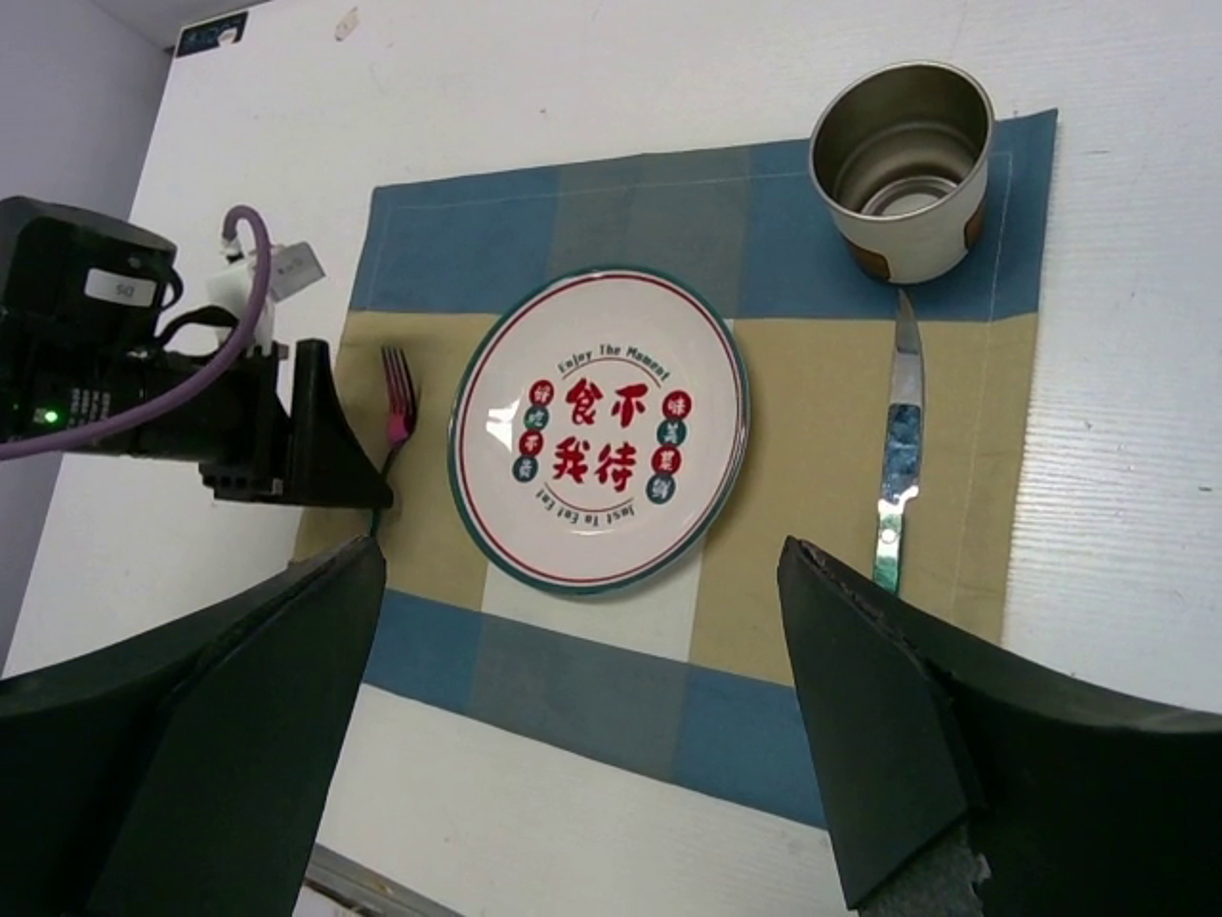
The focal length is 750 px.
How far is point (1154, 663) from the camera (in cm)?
31.6
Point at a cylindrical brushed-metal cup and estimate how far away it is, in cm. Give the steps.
Position in the image: (902, 142)
Edges: (887, 280), (909, 63)
Span in the image = sqrt((909 - 887)^2 + (280 - 63)^2) = 218 px
True span: about 10.0 cm
Distance = focal length * true span / span in the image = 750 * 10.0 / 218 = 34.4 cm
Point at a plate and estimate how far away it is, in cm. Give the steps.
Position in the image: (600, 421)
Edges: (598, 270), (598, 591)
Span in the image = 591 - 270 = 321 px
True span: about 19.7 cm
Distance = focal length * true span / span in the image = 750 * 19.7 / 321 = 46.0 cm
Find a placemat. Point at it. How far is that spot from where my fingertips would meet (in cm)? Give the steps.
Where the fingertips would meet: at (579, 553), depth: about 14.9 cm
Placemat: at (659, 679), depth: about 41.2 cm
Forward = object depth - fingertip depth = 41.2 - 14.9 = 26.3 cm
Right of the fingertips: about 3.3 cm
Down from the fingertips: about 9.9 cm
Total distance = sqrt(forward^2 + right^2 + down^2) = sqrt(26.3^2 + 3.3^2 + 9.9^2) = 28.3 cm
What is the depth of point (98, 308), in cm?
35.3
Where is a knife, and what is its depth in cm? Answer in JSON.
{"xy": [905, 411], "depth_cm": 38.3}
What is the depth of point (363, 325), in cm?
57.4
